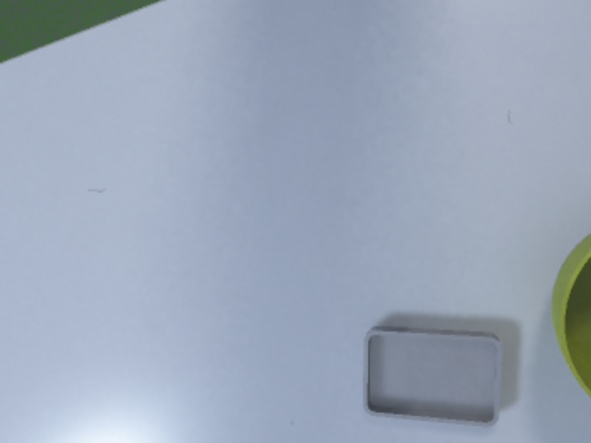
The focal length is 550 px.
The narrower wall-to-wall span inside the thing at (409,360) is 0.042 m.
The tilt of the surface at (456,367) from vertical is 90°.
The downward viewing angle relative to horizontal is 75°.
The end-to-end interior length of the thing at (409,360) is 0.064 m.
